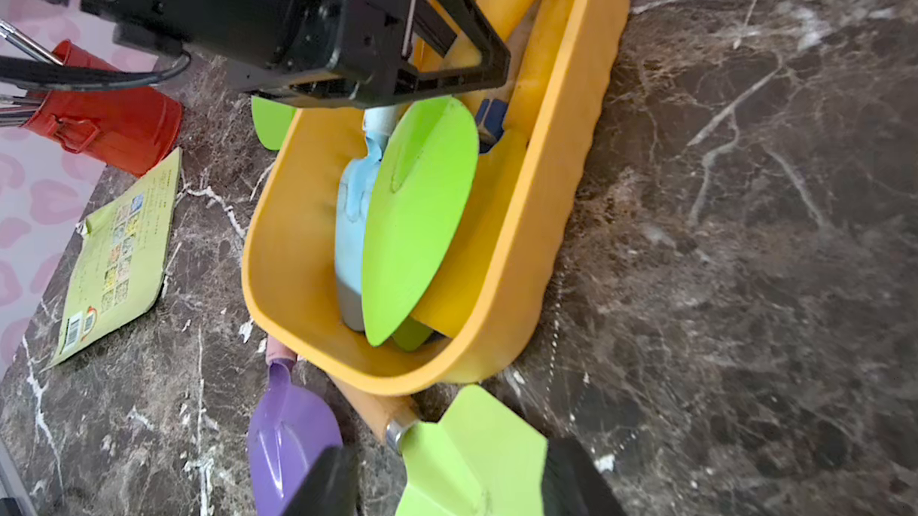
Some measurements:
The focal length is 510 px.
[INFO] offset from gripper axis to the lime shovel near (472,483): right 13 millimetres, down 110 millimetres
[INFO] left or right the purple shovel near (289,452): left
[INFO] axial distance tip to the lime shovel near (472,483): 75 millimetres
